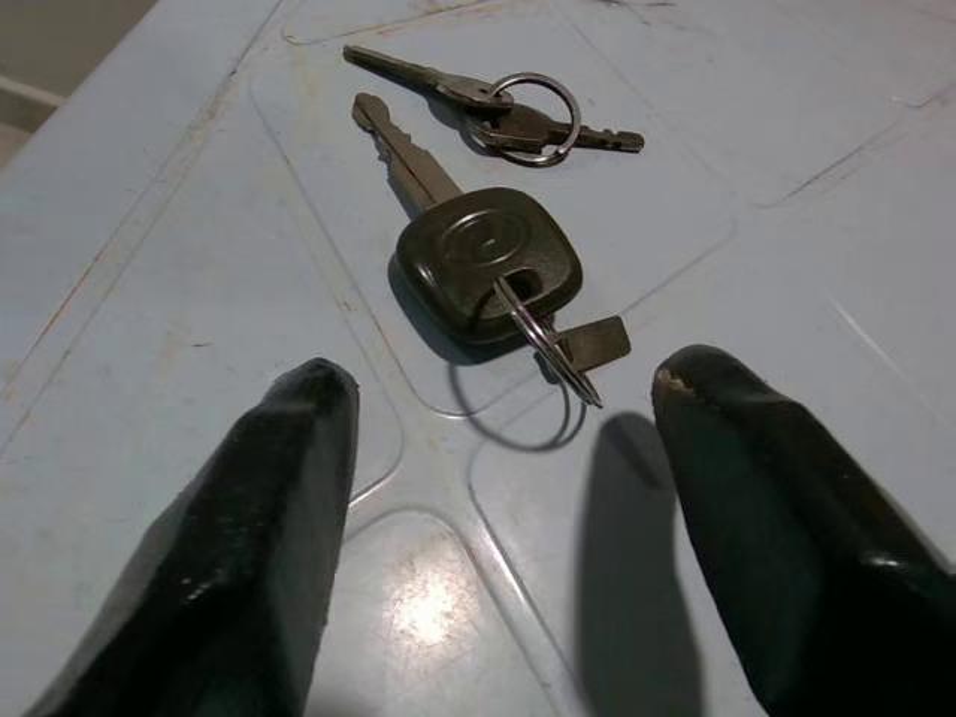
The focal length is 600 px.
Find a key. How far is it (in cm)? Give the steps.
Location: (466, 90)
Edges: (345, 58), (511, 104)
Size in pixels = √((511 − 345)² + (104 − 58)²) = 172 px
Physical size ≈ 4.4 cm
Depth = focal length × physical size ÷ size in pixels = 600 × 4.4 ÷ 172 = 15.3 cm
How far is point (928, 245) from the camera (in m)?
0.17
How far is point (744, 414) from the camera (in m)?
0.08
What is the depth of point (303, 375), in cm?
10.0
